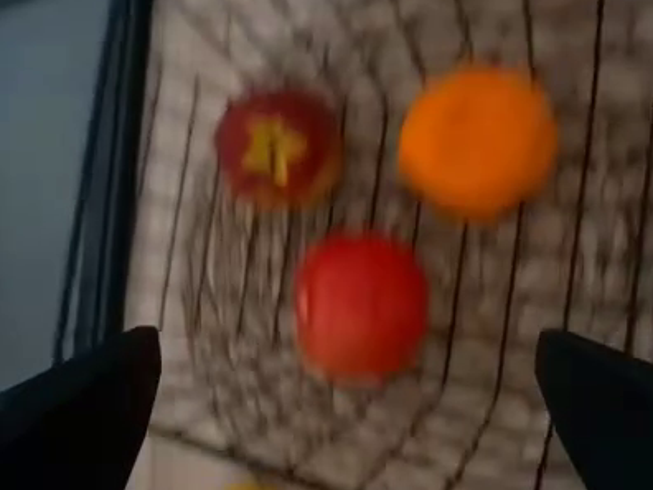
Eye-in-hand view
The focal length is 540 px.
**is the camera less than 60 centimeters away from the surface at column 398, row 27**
yes

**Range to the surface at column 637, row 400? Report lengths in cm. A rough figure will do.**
~8 centimeters

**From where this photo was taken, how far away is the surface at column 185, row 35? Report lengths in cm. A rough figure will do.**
~43 centimeters

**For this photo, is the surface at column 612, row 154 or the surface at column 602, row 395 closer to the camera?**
the surface at column 602, row 395

